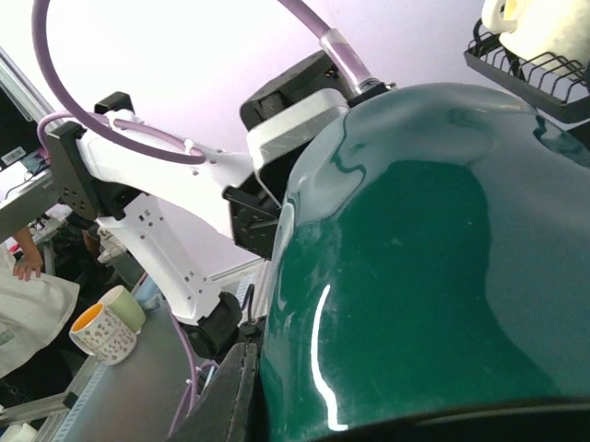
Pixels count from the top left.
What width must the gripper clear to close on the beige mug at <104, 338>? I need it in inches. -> I'd estimate 3.9 inches.
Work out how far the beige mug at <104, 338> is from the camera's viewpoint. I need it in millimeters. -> The beige mug at <104, 338> sits about 857 millimeters away.
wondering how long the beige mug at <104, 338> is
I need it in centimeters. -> 14.1 centimeters or so.
